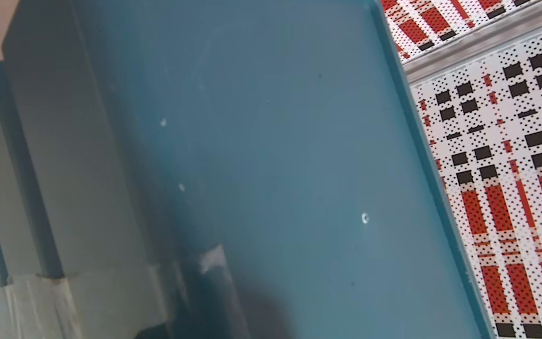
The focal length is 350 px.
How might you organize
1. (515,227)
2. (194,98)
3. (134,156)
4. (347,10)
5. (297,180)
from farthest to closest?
(515,227) > (347,10) > (297,180) > (194,98) > (134,156)

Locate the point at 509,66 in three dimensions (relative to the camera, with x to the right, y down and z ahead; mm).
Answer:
(376, -157, 655)

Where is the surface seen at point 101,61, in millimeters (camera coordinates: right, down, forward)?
(-38, -23, 73)

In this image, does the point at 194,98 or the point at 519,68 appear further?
the point at 519,68

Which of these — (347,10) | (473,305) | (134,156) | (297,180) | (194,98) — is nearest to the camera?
(134,156)

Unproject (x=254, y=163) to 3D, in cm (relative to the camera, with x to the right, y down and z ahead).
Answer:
(-0.6, -0.2, 10.7)

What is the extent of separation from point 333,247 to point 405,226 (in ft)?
0.205

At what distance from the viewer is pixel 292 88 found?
0.436 ft

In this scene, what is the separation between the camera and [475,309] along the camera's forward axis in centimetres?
21.0

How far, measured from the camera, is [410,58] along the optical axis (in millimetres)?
720

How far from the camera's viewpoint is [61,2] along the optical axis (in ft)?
0.255

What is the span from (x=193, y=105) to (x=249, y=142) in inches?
0.85

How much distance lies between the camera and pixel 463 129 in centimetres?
68.7

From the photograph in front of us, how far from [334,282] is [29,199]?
0.370ft

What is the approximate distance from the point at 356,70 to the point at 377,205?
0.200 feet

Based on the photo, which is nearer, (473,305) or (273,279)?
(273,279)

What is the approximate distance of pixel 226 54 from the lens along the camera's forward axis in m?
0.108

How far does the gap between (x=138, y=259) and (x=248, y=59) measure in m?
0.071

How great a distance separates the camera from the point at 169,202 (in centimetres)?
6.9

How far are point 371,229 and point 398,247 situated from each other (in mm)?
22

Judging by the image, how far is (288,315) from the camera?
0.100 meters

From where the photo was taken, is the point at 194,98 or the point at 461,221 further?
the point at 461,221

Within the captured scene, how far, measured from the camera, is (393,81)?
0.682 ft
